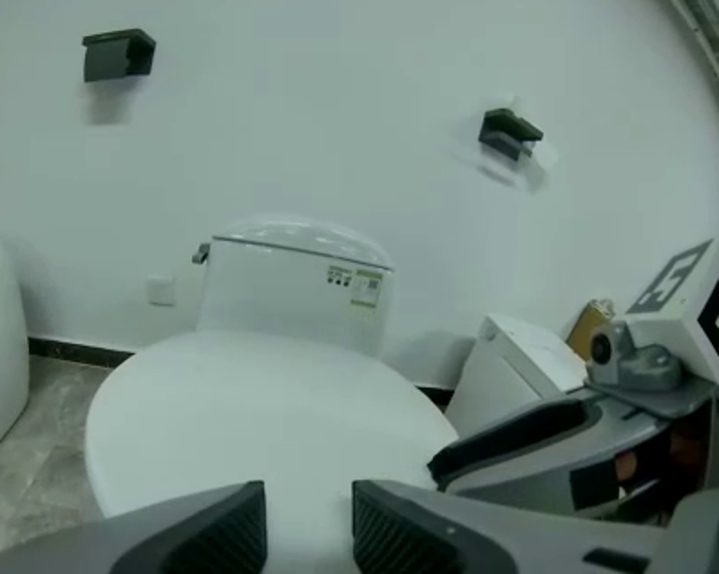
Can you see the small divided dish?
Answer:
No.
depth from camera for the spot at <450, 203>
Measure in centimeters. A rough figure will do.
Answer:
89
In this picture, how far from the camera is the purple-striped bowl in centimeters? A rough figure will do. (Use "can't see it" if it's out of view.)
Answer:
can't see it
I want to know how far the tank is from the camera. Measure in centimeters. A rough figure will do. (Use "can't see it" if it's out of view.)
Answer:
52
